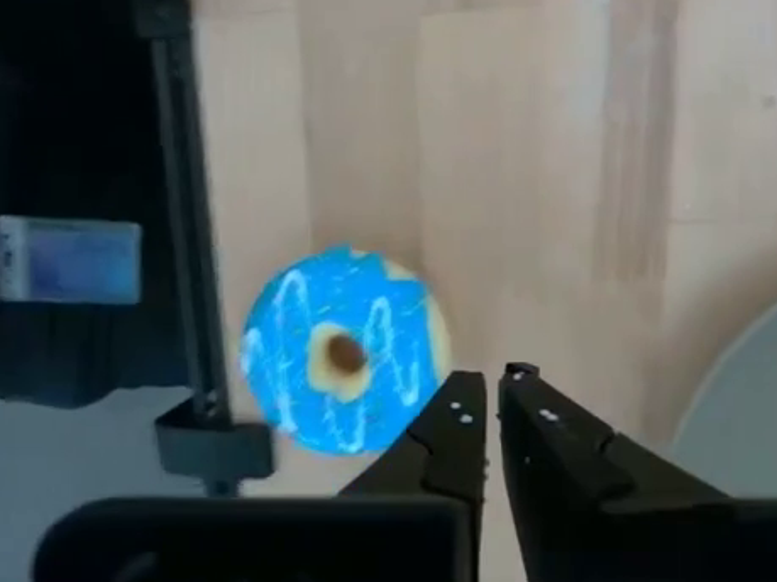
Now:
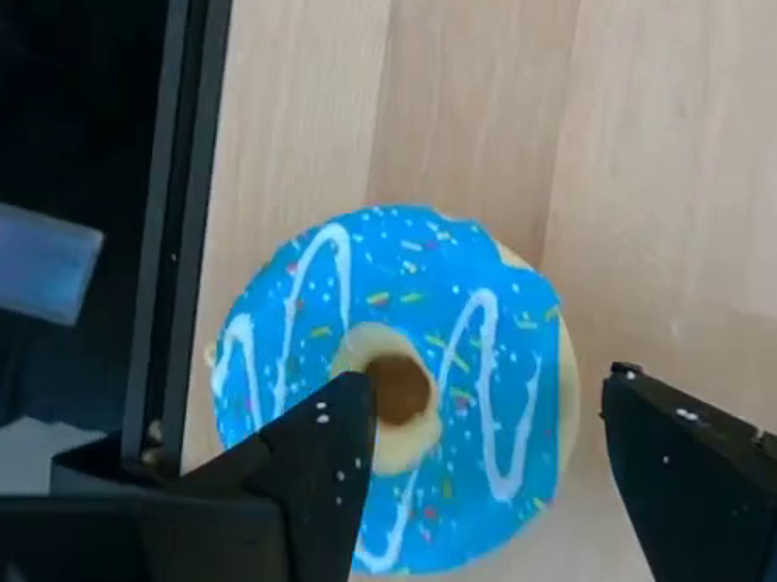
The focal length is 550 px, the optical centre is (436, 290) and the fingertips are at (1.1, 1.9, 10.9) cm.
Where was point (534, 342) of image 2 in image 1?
[412, 321]
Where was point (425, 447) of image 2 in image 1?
[365, 385]
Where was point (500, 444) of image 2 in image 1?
[403, 376]
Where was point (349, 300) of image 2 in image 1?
[310, 313]
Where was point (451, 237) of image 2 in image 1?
[359, 270]
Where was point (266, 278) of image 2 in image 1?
[261, 305]
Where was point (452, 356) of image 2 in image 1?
[370, 335]
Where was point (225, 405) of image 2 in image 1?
[253, 378]
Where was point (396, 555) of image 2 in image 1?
[362, 443]
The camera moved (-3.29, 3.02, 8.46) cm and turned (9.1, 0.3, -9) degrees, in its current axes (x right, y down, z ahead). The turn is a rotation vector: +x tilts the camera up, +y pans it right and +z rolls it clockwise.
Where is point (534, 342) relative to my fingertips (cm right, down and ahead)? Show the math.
In image 1: (412, 321)
Lens distortion: small
With the camera's turn undone = (412, 321) rotated by (-9.1, -0.3, 9) degrees = (397, 405)
Parallax in x = 397 - 534 = -137 px
Pixels from centre = 397 - 436 = -39 px
Depth = (focal length × move right - pixels from centre × move ahead) / parallax = (550 × (-3.29) - (-39) × 8.46) / (-137) = (-1809.5 - (-329.94)) / (-137) = -1479.56 / (-137) = 10.8 cm
Right of the camera = (x - centre x) × depth / focal length = (534 - 436) × 10.8 / 550 = 1.9 cm
Down from the camera = (y - centre y) × depth / focal length = (342 - 290) × 10.8 / 550 = 1.0 cm
Offset = (right, down, depth) - fingertips = (1.9, 1.0, 10.8) - (1.1, 1.9, 10.9) = (0.8, -0.9, -0.1) cm
Between the fingers? yes
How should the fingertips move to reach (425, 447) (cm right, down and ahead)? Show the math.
In image 1: (365, 385)
Lens distortion: small
With the camera's turn undone = (365, 385) rotated by (-9.1, -0.3, 9) degrees = (338, 465)
Parallax in x = 338 - 425 = -87 px
Pixels from centre = 338 - 436 = -98 px
Depth = (focal length × move right - pixels from centre × move ahead) / parallax = (550 × (-3.29) - (-98) × 8.46) / (-87) = (-1809.5 - (-829.08)) / (-87) = -980.42 / (-87) = 11.3 cm
Right of the camera = (x - centre x) × depth / focal length = (425 - 436) × 11.3 / 550 = -0.2 cm
Down from the camera = (y - centre y) × depth / focal length = (447 - 290) × 11.3 / 550 = 3.2 cm
Offset = (right, down, depth) - fingertips = (-0.2, 3.2, 11.3) - (1.1, 1.9, 10.9) = (-1.3, 1.3, 0.4) cm
Between the fingers? maybe
